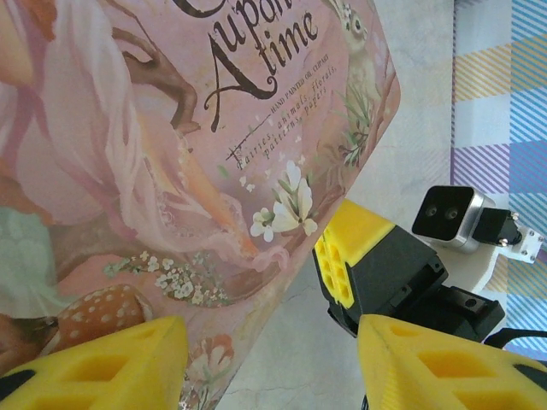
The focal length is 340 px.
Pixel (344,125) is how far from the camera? 15.8cm
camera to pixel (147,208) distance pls 8.9cm
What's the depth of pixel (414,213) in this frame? 45.5cm
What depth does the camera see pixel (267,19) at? 12.1cm
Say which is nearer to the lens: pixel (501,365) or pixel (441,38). pixel (501,365)
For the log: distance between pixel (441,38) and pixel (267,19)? 53.9cm
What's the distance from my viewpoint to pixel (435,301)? 18.6cm
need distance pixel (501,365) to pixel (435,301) 13.5cm
